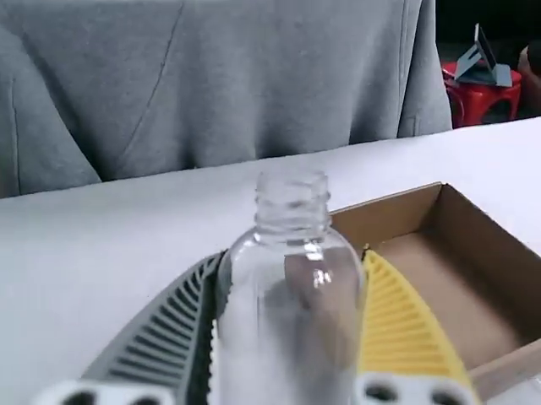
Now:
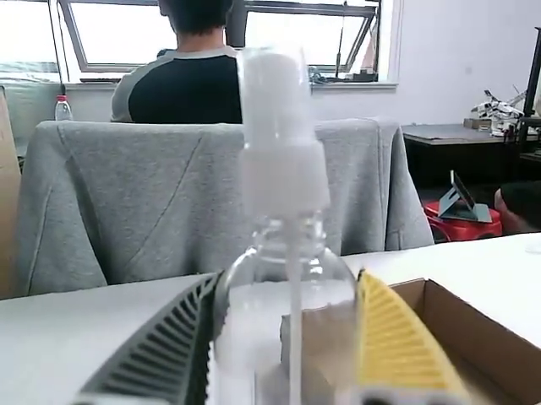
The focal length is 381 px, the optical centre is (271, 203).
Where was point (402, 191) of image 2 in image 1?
[424, 70]
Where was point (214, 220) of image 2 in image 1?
[207, 111]
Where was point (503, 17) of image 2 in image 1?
out of view
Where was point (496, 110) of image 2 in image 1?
out of view
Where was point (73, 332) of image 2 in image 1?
[70, 235]
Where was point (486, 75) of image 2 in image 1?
out of view
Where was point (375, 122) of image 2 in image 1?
out of view
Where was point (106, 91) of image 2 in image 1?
out of view
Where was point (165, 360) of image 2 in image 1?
on the gripper
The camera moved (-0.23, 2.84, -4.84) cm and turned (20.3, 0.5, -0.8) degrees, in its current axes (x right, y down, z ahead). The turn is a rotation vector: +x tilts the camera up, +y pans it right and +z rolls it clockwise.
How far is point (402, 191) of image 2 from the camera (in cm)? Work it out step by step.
In image 1: (424, 70)
Lens distortion: small
With the camera's turn undone = (424, 70) rotated by (-20.3, -0.5, 0.8) degrees = (413, 212)
Shift in y = 212 - 191 = 21 px
Pixels from centre = 212 - 203 = 9 px
Depth = (focal length × move down - pixels from centre × move ahead) / shift = (381 × 2.84 - 9 × (-4.84)) / 21 = (1082.04 - (-43.56)) / 21 = 1125.6 / 21 = 53.6 cm
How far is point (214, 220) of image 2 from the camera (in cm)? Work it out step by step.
In image 1: (207, 111)
Lens distortion: small
With the camera's turn undone = (207, 111) rotated by (-20.3, -0.5, 0.8) degrees = (205, 247)
Shift in y = 247 - 220 = 27 px
Pixels from centre = 247 - 203 = 44 px
Depth = (focal length × move down - pixels from centre × move ahead) / shift = (381 × 2.84 - 44 × (-4.84)) / 27 = (1082.04 - (-212.96)) / 27 = 1295 / 27 = 48.0 cm
